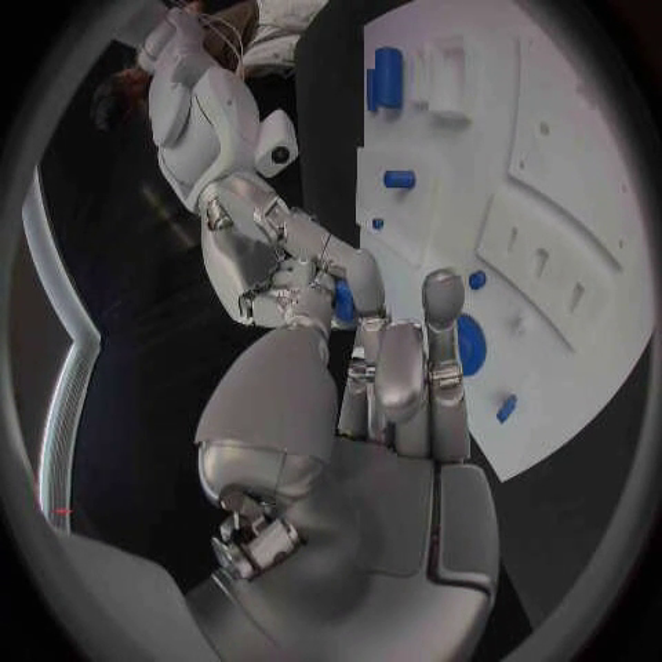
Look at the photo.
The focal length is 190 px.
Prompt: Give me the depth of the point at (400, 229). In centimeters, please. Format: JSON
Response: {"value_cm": 21.9}

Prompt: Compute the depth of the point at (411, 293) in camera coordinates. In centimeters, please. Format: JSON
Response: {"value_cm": 25.6}

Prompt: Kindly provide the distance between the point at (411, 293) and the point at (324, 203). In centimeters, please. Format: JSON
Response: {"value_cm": 32.3}

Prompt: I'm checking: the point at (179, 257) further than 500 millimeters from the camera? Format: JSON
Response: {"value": true}

